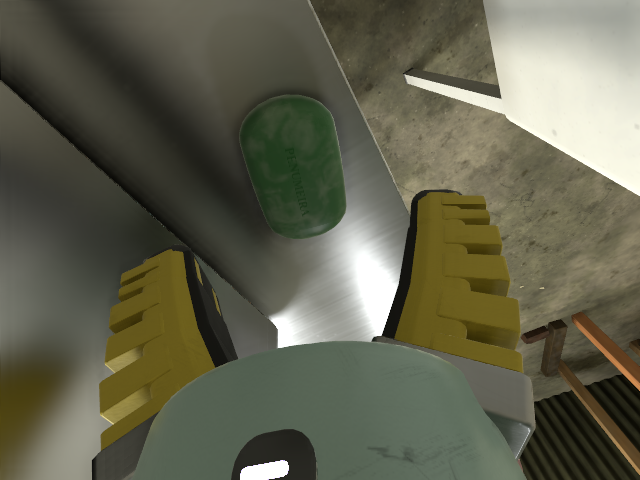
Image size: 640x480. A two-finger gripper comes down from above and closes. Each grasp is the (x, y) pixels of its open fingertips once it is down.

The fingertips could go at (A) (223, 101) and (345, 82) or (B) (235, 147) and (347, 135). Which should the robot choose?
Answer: B

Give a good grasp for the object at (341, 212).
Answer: [[238, 179], [356, 154]]

